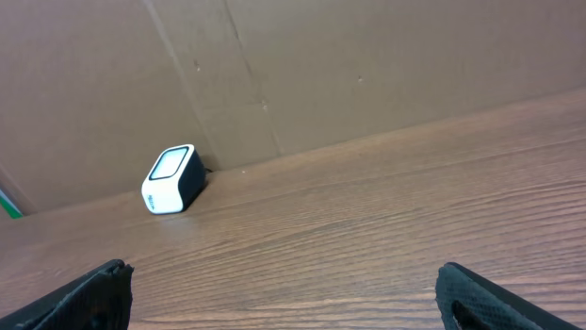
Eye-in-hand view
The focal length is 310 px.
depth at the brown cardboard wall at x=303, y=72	22.8in
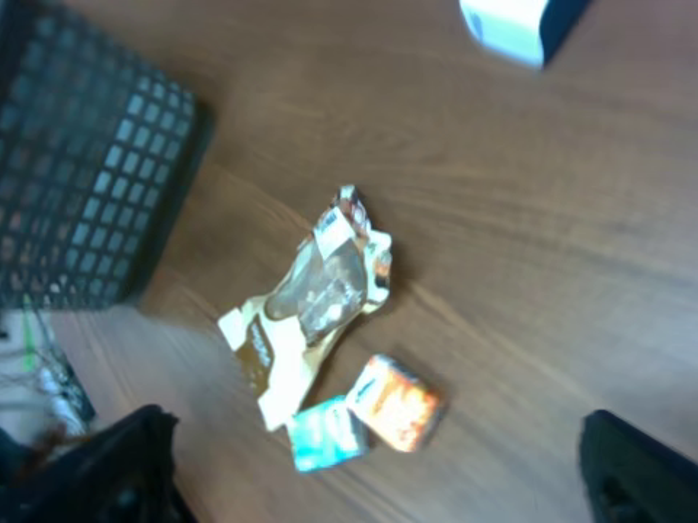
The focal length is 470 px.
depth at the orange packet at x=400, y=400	15.4in
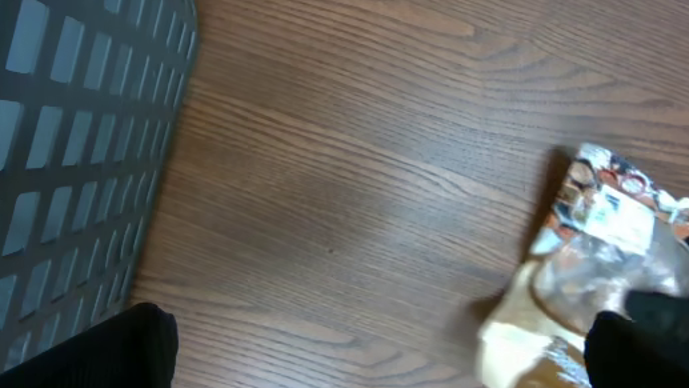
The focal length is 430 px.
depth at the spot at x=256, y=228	14.9in
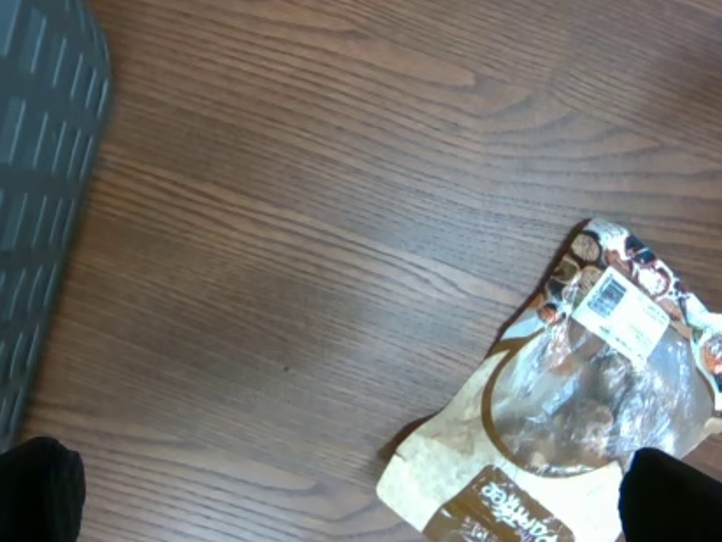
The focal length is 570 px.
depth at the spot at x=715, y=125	15.0in
